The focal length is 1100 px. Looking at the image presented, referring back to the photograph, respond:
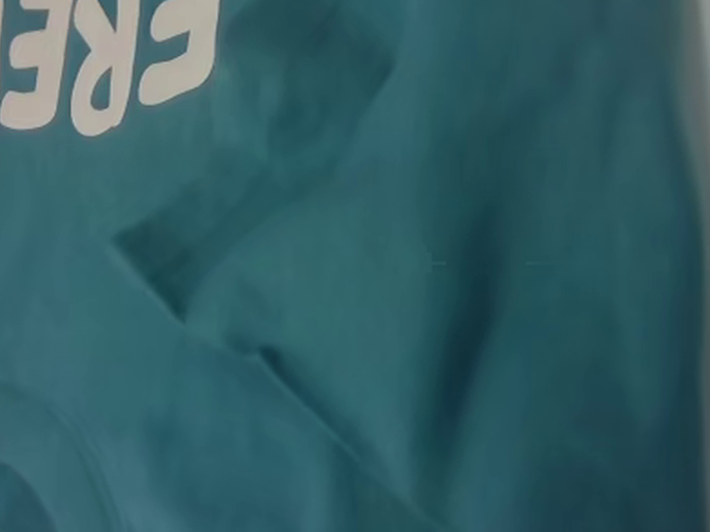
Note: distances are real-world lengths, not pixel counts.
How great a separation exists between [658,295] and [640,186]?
0.02 m

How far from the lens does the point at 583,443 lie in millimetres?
201

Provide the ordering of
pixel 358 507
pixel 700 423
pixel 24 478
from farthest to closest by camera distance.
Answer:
pixel 24 478 → pixel 358 507 → pixel 700 423

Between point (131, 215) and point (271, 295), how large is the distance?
8.2 cm

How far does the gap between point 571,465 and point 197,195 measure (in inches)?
5.33

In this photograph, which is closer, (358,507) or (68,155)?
(358,507)

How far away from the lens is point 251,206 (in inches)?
10.79

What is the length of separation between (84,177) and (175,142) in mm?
43

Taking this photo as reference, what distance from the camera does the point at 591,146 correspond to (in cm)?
21.0

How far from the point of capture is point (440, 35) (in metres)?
0.23

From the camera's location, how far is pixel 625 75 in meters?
0.21

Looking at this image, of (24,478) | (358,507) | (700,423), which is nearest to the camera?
(700,423)

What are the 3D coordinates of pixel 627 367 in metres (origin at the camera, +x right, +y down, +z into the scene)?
(0.049, 0.018, 0.200)

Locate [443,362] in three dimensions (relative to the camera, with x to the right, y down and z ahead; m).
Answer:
(0.017, 0.019, 0.215)

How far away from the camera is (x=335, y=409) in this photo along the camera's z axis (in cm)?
23.8

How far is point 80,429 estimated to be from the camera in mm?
315

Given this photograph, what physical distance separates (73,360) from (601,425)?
178mm

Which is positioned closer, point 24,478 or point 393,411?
point 393,411

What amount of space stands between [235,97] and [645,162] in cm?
11.2

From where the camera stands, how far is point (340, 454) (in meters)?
0.25

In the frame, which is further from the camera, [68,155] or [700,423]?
[68,155]

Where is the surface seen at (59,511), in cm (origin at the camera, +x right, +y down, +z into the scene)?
(-8.5, 7.0, 31.5)

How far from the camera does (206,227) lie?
28.4cm
